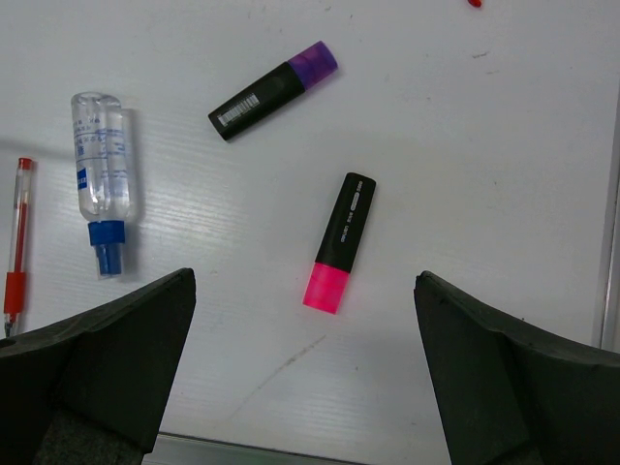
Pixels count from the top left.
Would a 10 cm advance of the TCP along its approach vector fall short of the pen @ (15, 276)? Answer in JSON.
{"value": false}
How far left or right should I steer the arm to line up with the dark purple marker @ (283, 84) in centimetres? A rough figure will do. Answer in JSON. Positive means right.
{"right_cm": -2}
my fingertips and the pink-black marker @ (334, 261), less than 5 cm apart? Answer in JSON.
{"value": false}
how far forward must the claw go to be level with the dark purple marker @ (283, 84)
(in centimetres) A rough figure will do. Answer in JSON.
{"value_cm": 18}
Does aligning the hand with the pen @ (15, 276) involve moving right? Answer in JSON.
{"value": false}
